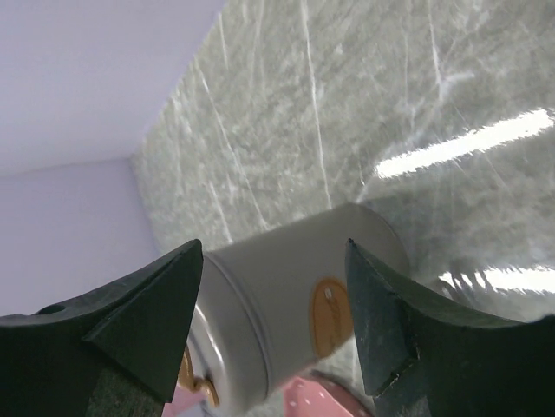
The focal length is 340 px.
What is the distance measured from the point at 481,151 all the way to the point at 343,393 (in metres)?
0.290

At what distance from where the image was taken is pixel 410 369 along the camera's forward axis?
0.073 metres

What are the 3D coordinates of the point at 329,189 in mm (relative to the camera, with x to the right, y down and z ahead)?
(43, -16, 323)

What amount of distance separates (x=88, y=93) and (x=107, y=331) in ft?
1.793

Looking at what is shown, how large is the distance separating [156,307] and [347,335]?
0.510 feet

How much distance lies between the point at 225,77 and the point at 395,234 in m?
0.288

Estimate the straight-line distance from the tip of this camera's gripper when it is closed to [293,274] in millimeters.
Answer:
68

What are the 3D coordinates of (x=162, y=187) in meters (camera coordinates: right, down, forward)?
(-0.265, -0.042, 0.744)

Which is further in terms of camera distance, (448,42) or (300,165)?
(300,165)

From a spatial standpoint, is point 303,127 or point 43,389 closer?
point 43,389

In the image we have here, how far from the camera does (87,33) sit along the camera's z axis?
1.236ft

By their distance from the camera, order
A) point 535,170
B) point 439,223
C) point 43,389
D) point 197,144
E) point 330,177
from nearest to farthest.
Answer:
point 43,389 → point 535,170 → point 439,223 → point 330,177 → point 197,144

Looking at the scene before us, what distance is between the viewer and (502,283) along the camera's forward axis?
215 mm

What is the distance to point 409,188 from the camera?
0.830ft

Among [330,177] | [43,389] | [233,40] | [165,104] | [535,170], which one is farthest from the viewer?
[165,104]

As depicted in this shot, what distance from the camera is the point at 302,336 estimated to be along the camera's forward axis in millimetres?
197

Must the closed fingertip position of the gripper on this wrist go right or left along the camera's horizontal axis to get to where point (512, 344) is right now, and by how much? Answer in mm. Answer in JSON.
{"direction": "right", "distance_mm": 35}

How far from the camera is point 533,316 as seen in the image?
0.205 m

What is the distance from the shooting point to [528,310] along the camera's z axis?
0.677 ft

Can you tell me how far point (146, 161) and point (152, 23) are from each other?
44.3 centimetres

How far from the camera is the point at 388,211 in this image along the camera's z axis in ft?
0.898

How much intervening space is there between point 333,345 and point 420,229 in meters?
0.107

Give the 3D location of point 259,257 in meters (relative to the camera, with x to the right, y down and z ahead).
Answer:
(-0.015, 0.032, 0.216)

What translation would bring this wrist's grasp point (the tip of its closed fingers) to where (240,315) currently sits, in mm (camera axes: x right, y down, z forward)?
(-18, 42, 38)

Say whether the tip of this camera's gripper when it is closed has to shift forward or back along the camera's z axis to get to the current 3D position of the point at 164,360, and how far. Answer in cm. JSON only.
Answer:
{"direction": "back", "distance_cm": 4.4}

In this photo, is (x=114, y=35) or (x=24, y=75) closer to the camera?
(x=114, y=35)

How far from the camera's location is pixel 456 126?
215mm
